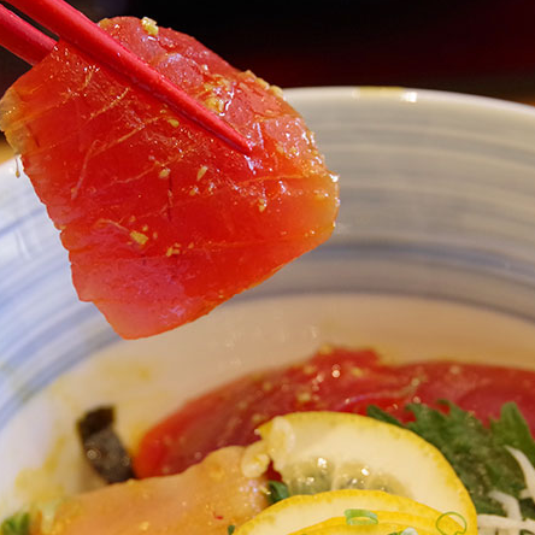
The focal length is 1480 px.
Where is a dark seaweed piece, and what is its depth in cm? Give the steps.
Pixel: (104, 445)
Endpoints: (89, 410), (119, 482)
Span in the image = √((119 - 89)² + (482 - 410)²) = 78 px
True span ≈ 1.3 cm
Depth = focal length · true span / span in the image = 1480 · 1.3 / 78 = 24.7 cm
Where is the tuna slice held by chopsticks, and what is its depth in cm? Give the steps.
Pixel: (165, 178)
Endpoints: (9, 89), (303, 253)
Span in the image = √((303 - 9)² + (253 - 89)²) = 337 px
True span ≈ 4.6 cm
Depth = focal length · true span / span in the image = 1480 · 4.6 / 337 = 20.2 cm
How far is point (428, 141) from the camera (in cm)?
24.2
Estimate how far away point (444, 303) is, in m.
0.251
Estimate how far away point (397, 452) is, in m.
0.219
